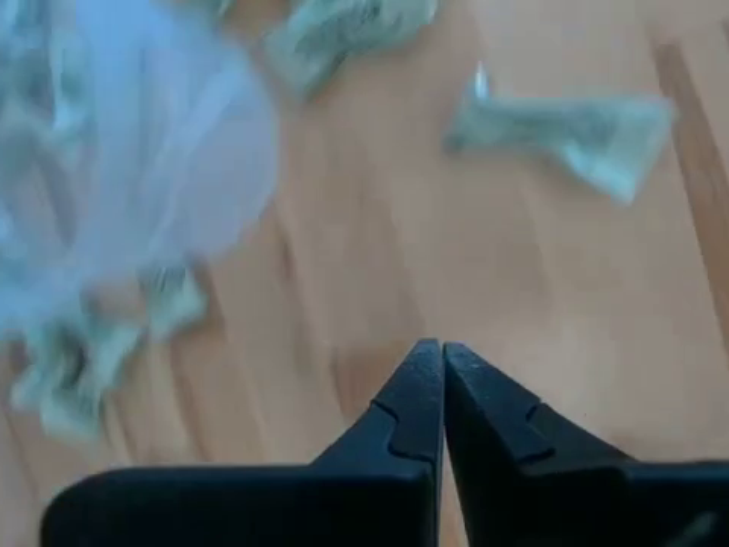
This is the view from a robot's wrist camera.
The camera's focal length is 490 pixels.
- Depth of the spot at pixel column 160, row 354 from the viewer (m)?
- Around 0.238 meters
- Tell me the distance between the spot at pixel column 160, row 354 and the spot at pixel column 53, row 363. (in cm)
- Around 6.9 centimeters
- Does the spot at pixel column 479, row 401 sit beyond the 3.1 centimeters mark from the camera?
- Yes
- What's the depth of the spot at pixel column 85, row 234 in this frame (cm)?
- Around 24.7 centimeters
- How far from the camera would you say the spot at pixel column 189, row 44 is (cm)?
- Around 20.4 centimeters
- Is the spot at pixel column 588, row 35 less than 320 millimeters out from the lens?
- Yes
